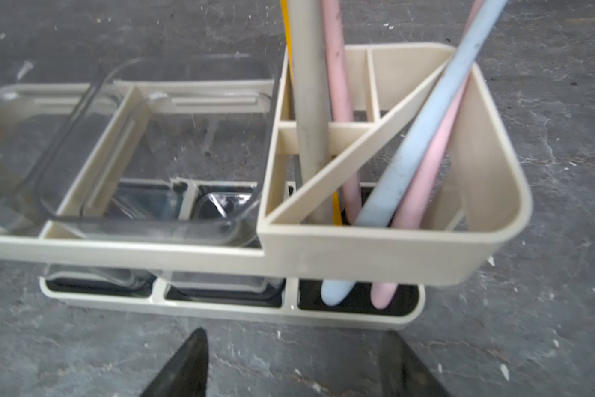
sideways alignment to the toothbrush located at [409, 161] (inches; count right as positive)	+1.4
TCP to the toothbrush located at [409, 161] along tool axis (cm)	2.5
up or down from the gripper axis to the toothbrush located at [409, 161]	up
